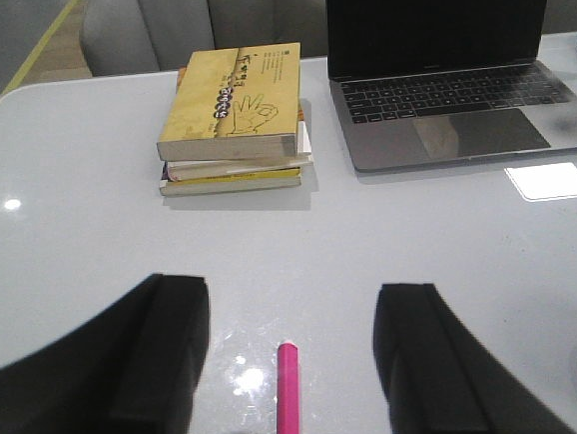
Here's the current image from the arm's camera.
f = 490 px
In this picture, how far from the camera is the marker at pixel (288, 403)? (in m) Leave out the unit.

0.343

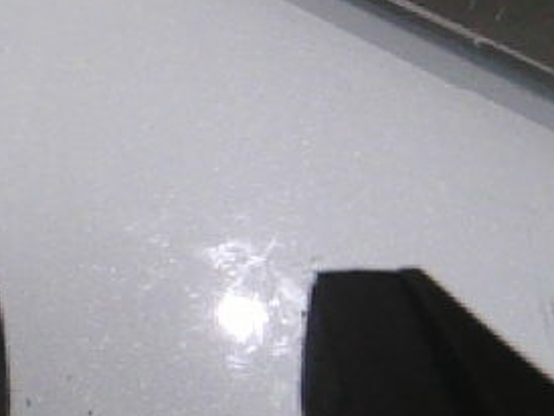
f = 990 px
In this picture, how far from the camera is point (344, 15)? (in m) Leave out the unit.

0.388

